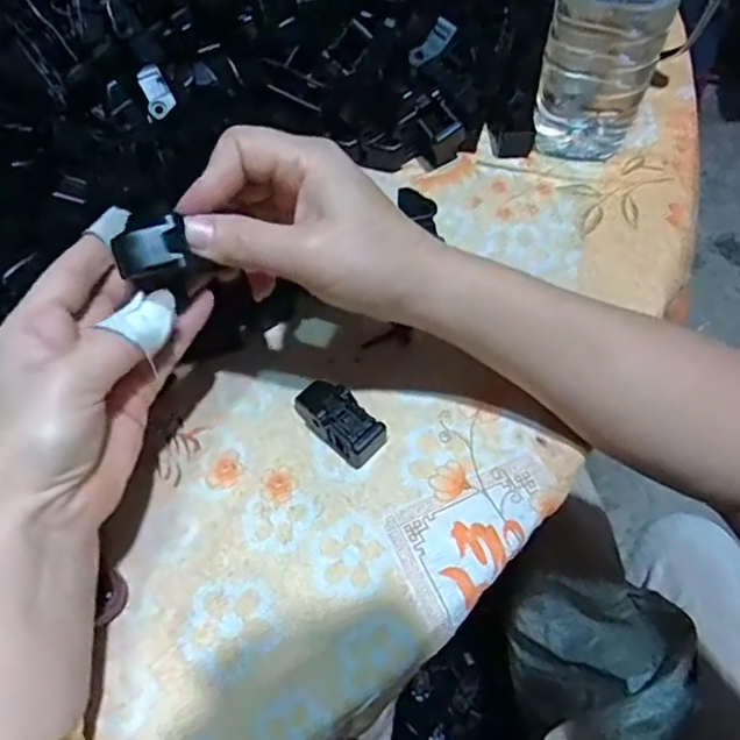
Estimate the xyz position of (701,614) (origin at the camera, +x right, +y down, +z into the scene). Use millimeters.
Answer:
(273, 202, 555)

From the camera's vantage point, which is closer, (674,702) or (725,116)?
(674,702)

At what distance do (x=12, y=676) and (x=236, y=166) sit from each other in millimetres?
203

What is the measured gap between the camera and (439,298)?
0.933 feet

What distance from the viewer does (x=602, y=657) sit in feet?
1.915

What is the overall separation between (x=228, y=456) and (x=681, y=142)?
1.145 feet

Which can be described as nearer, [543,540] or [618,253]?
[618,253]

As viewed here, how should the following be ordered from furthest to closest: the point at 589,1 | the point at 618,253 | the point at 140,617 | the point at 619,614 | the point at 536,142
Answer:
the point at 619,614 → the point at 536,142 → the point at 618,253 → the point at 589,1 → the point at 140,617

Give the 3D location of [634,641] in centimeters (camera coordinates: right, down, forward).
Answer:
(22.2, 22.8, 56.3)

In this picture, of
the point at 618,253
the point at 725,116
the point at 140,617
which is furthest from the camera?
the point at 725,116

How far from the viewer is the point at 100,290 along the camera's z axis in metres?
0.291

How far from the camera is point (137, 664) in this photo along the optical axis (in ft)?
0.963

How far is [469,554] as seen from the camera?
1.024 ft

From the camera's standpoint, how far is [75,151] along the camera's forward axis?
36.8 cm

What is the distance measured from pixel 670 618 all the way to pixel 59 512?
485 millimetres

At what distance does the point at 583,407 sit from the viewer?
0.312 meters

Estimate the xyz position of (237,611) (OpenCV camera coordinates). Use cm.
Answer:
(-6.0, 10.9, 30.4)

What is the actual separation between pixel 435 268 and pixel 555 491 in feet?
0.417

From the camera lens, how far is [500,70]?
424 millimetres

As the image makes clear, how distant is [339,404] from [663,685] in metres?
0.353

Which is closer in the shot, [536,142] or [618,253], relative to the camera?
[618,253]

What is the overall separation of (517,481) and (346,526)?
86mm

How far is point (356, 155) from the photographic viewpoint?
16.74 inches
